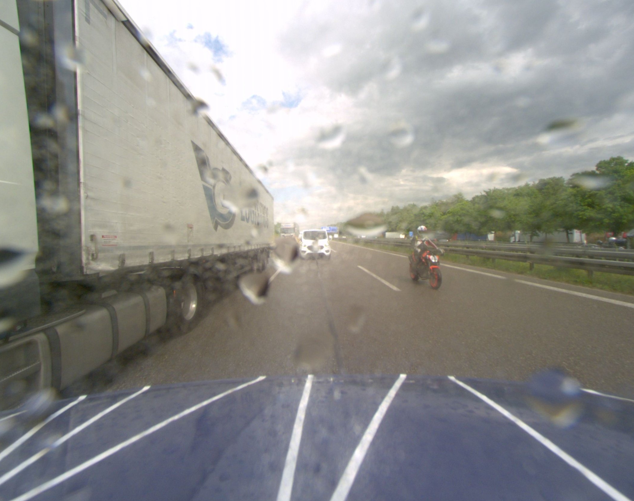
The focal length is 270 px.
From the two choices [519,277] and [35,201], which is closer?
[35,201]

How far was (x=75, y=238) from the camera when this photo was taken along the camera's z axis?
230 cm

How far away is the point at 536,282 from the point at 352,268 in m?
6.77

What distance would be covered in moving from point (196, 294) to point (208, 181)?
2.22 metres

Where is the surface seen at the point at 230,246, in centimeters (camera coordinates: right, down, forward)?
(-220, -11, 682)

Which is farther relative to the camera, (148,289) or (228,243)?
(228,243)

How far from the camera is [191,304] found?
187 inches

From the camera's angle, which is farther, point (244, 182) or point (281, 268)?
point (281, 268)

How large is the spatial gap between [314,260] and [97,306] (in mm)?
14600

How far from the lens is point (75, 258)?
2.30 meters

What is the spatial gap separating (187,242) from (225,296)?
12.3ft

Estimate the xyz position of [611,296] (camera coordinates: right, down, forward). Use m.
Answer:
(6.90, 1.07, 6.64)

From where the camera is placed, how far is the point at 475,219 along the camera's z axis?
195 feet

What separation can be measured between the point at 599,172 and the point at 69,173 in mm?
53759

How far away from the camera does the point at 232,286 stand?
9181 mm

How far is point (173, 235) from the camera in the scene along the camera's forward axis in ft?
12.9

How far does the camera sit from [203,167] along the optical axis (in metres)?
5.05

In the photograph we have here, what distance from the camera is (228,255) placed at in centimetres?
668

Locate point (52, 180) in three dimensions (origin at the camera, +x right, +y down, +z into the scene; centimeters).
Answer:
(-214, -57, 213)

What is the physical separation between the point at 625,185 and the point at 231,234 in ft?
155

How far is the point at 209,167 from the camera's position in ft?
17.8

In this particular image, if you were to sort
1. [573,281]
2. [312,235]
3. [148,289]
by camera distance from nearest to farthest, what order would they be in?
[148,289]
[573,281]
[312,235]

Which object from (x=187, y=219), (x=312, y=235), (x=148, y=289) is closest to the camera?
(x=148, y=289)
